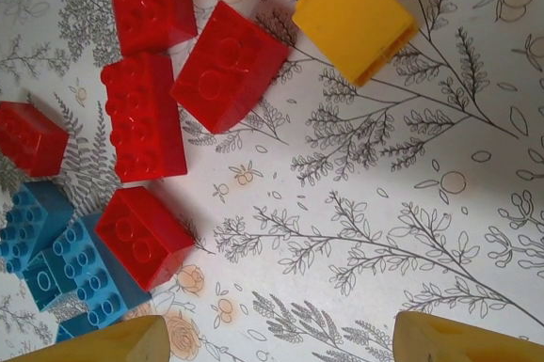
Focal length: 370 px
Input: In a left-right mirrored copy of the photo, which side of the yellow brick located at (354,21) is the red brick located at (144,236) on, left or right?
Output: right
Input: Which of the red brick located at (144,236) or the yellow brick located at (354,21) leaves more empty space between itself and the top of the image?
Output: the red brick
